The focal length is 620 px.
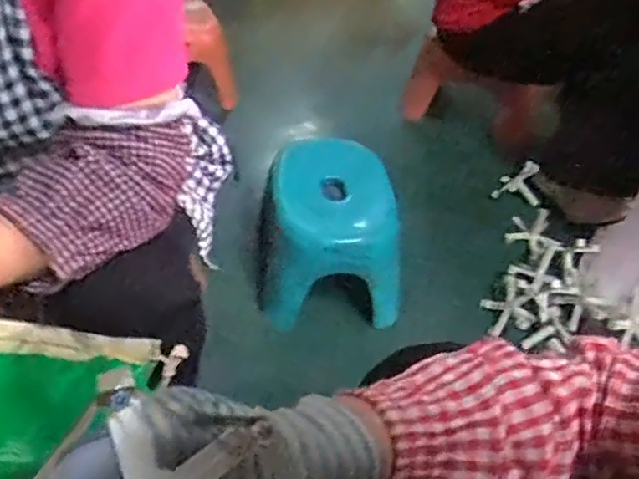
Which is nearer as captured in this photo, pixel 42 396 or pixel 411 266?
pixel 42 396

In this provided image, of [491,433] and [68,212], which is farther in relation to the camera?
[68,212]

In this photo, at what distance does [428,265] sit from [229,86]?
2.042 ft

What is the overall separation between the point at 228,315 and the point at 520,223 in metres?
0.627

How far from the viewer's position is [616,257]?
1118 mm

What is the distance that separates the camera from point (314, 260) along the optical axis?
0.951 m

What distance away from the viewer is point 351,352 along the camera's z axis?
1062 mm

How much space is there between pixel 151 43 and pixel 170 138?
9.5cm

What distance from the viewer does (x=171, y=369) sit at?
1.573 ft

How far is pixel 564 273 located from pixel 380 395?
2.961 feet

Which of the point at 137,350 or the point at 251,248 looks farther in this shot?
the point at 251,248

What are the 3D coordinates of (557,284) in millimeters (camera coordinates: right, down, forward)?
(426, 81, 1103)

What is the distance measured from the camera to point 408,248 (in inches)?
48.04

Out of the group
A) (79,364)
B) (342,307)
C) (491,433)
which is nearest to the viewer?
(491,433)

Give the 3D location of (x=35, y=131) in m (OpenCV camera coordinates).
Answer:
(-0.260, -0.099, 0.574)

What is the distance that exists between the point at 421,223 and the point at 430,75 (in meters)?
0.471

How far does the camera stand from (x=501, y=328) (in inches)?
40.97

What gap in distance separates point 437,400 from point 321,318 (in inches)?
27.22

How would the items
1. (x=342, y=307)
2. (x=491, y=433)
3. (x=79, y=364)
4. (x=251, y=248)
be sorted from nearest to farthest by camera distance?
(x=491, y=433)
(x=79, y=364)
(x=342, y=307)
(x=251, y=248)

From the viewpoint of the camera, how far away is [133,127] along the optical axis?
517mm

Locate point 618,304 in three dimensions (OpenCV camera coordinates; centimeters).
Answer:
(52.4, 11.4, 107.7)

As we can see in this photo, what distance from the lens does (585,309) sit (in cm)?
107.1

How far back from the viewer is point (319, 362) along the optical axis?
41.78 inches
